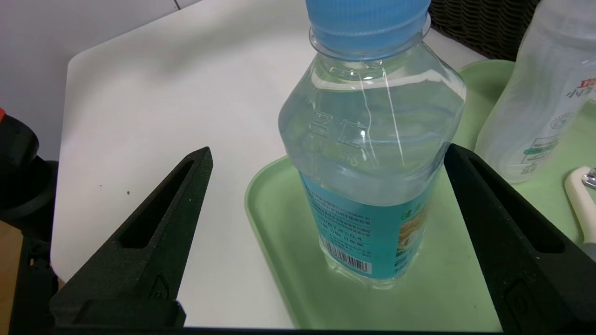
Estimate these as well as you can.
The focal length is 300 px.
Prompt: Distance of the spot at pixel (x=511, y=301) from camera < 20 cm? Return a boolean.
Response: true

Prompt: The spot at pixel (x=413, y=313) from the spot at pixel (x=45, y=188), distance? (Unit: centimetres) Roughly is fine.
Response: 39 cm

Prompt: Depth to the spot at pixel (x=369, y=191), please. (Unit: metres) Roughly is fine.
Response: 0.10 m

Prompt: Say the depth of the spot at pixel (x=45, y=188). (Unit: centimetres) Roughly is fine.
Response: 34 cm

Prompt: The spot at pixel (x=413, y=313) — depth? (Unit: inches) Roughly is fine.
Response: 7 in

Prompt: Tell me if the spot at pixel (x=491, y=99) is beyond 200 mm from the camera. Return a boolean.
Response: true

